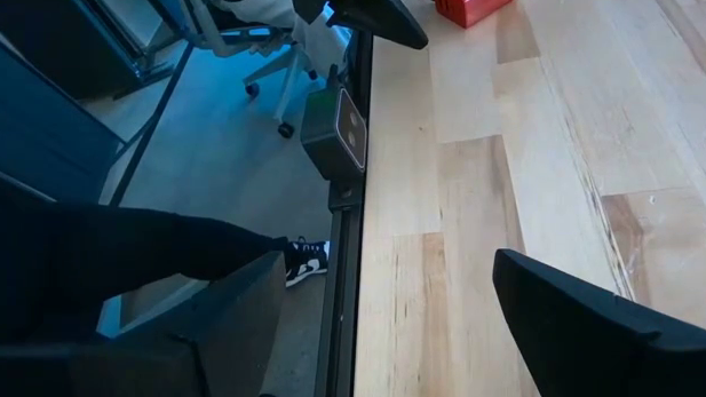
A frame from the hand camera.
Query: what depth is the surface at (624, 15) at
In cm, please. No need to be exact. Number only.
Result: 27
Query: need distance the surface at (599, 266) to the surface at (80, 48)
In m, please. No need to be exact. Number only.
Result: 2.81
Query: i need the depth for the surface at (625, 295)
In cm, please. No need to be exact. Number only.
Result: 17
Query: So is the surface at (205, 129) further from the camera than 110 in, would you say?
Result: No.
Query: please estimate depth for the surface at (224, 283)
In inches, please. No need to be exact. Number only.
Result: 3
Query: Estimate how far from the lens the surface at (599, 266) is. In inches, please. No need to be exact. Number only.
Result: 7
